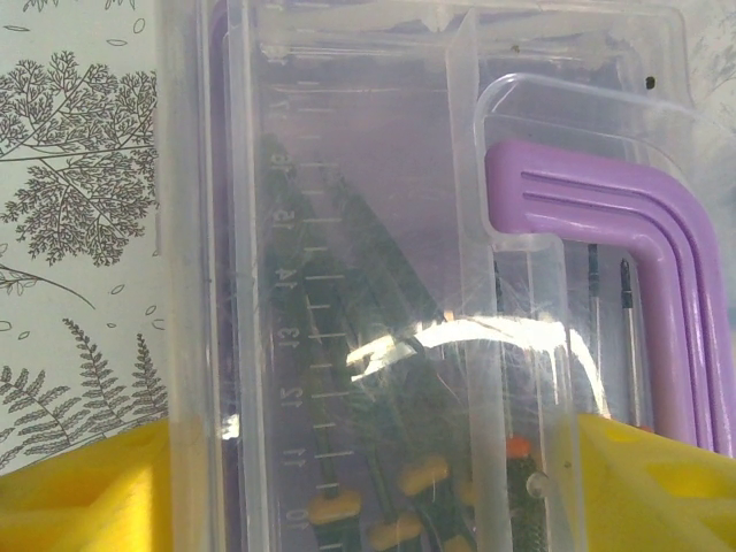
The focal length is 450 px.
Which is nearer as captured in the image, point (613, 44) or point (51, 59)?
point (51, 59)

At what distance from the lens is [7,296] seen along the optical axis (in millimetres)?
171

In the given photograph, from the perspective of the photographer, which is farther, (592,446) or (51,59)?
(51,59)

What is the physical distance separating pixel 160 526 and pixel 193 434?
1.7 centimetres

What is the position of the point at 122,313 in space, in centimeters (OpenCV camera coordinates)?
(-10.1, 1.5, 18.1)

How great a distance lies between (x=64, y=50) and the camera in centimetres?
18.0

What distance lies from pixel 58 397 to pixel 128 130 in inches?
4.36

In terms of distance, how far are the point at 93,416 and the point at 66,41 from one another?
0.152m

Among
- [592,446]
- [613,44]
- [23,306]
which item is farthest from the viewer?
[613,44]

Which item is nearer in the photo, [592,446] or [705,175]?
[592,446]

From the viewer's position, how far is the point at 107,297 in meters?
0.180

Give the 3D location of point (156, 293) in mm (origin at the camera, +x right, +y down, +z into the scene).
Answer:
(-89, 7, 184)

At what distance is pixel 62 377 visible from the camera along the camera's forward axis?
175 millimetres

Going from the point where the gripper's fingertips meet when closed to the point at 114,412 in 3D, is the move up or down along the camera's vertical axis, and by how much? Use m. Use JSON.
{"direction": "down", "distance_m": 0.020}

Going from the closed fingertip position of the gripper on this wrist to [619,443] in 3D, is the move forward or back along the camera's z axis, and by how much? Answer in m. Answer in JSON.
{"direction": "back", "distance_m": 0.017}

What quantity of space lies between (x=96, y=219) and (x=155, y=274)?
0.105 ft

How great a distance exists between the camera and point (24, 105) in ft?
0.577

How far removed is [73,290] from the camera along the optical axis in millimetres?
177

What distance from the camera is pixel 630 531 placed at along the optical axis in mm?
67

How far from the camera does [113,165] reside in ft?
0.599

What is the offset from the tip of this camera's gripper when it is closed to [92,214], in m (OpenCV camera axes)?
(-0.115, -0.060, 0.086)

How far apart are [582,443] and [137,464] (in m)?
0.077

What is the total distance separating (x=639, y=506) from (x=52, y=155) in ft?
0.713

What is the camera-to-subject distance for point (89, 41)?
0.599 ft

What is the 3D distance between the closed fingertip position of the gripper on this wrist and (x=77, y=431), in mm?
146

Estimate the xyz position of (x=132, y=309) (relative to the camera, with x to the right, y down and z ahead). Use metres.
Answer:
(-0.098, 0.014, 0.182)

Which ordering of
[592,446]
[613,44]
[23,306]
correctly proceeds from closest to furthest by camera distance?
[592,446], [23,306], [613,44]
